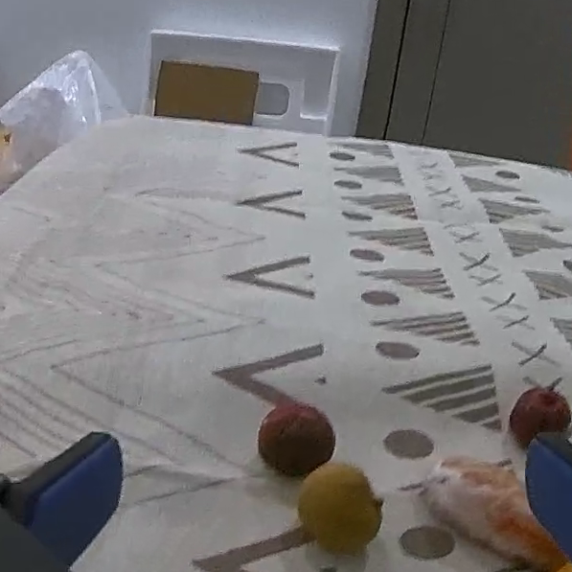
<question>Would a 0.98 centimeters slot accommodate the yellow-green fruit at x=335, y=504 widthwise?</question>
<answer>no</answer>
